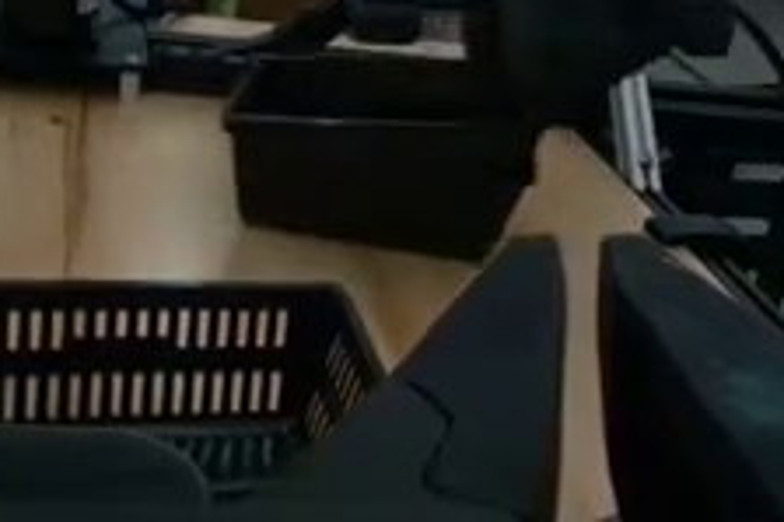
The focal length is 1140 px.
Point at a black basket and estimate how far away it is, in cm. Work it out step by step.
Position in the image: (386, 152)
Endpoints: (227, 126), (532, 170)
Size in the image = √((532 − 227)² + (170 − 126)²) = 308 px
Real size ≈ 15.6 cm
Depth = focal length × real size ÷ size in the image = 1140 × 15.6 ÷ 308 = 57.7 cm
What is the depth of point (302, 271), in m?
0.550
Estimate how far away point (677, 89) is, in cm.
81.3
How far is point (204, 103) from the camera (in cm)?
73.3
